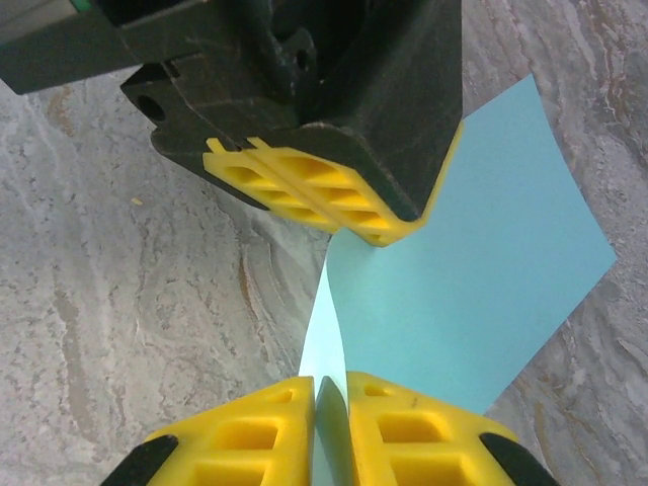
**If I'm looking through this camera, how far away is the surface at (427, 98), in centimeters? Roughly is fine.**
7 centimeters.

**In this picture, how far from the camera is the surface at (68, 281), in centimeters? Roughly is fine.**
Approximately 13 centimeters.

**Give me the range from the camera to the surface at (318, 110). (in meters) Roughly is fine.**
Estimated at 0.06 meters.

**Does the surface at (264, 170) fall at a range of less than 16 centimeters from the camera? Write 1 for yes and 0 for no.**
1

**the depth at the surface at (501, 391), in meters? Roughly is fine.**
The depth is 0.16 meters.

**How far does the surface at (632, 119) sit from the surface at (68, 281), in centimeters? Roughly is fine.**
They're about 32 centimeters apart.

